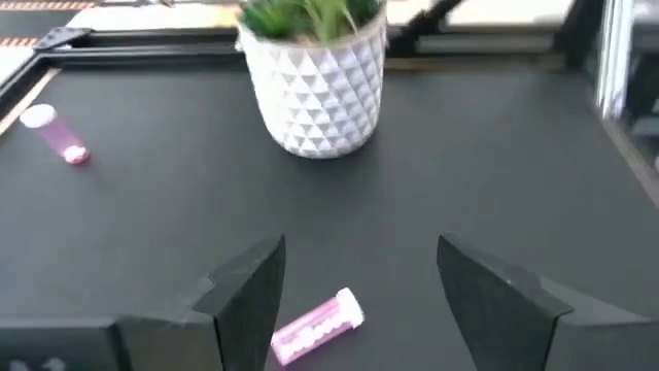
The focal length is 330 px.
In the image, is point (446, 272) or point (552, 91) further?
point (552, 91)

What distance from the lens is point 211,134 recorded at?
0.374 meters

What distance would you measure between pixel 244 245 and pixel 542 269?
9.67 inches

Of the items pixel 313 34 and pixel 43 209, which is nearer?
pixel 313 34

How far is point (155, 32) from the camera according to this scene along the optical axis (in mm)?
487

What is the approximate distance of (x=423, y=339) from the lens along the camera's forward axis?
23.8 cm

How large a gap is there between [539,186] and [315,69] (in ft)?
0.769

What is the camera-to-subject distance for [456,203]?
1.003 feet

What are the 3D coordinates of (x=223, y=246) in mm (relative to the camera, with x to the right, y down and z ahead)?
(-94, 50, 288)

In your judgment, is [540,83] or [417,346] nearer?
[417,346]

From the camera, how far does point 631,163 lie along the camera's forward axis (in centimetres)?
32.6

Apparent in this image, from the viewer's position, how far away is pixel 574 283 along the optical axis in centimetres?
25.7

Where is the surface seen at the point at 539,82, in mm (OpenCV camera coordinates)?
(253, -129, 404)

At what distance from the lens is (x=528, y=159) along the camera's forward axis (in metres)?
0.334

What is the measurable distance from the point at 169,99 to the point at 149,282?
24.3 cm

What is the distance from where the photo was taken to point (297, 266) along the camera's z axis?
275mm

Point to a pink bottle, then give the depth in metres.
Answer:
(314,329), 0.236 metres

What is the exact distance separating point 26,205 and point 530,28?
0.625m
